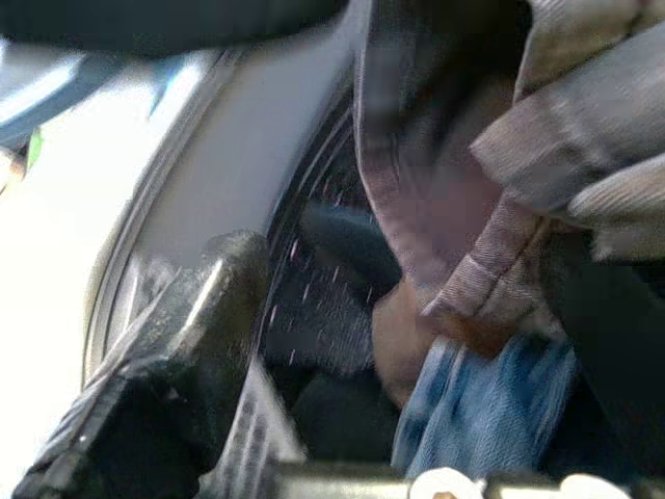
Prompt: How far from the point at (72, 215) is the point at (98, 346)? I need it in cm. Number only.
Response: 6.6

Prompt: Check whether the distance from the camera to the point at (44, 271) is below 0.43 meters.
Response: yep

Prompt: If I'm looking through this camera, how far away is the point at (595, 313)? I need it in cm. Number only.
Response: 7.6

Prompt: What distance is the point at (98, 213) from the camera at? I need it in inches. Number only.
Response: 7.9

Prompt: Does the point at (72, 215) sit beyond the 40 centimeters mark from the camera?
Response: nope

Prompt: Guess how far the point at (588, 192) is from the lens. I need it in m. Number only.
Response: 0.072

